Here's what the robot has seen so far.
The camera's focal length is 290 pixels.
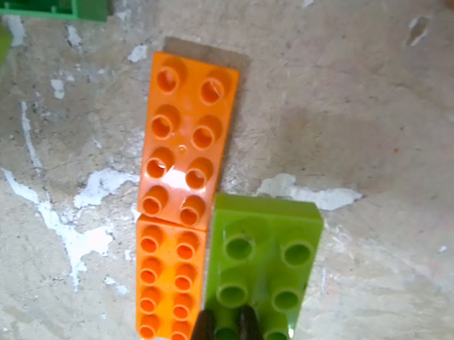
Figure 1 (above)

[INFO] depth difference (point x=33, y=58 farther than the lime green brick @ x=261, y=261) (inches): 1.2
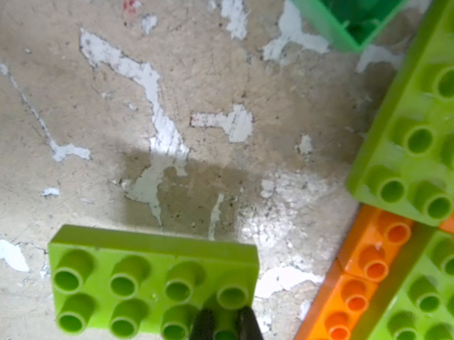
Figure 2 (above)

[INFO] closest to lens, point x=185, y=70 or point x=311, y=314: point x=185, y=70
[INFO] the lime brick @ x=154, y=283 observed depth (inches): 3.6
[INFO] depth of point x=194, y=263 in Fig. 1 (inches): 5.3
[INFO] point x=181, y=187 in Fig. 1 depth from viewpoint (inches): 4.7
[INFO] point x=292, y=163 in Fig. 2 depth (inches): 4.5
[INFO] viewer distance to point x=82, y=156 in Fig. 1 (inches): 5.2
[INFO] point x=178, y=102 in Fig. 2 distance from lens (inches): 4.2
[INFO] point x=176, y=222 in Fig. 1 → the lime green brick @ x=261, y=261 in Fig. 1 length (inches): 2.0
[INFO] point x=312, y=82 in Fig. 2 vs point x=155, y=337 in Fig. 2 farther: point x=155, y=337 in Fig. 2
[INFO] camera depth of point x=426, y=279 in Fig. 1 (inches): 5.2
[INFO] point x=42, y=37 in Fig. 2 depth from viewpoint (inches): 3.9
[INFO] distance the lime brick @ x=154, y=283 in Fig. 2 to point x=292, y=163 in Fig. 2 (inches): 2.5
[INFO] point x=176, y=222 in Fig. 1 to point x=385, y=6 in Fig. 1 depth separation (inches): 1.2
